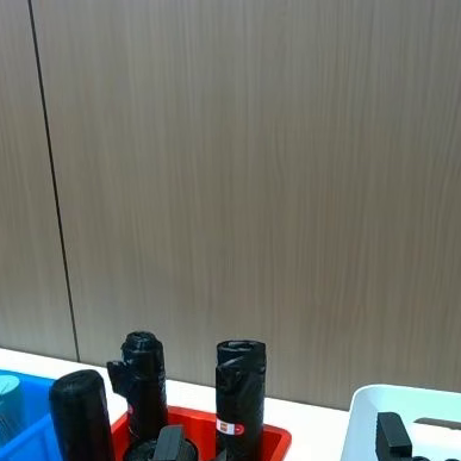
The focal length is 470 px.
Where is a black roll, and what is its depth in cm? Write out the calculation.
Pixel: (240, 374)
Edge pixels: (217, 426), (262, 426)
Span in the image = 262 − 217 = 45 px
Physical span ≈ 4.2 cm
Distance = focal length × physical span / span in the image = 470 × 4.2 / 45 = 43.9 cm
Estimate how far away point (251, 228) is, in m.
0.59
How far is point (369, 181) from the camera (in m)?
0.53
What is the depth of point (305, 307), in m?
0.60
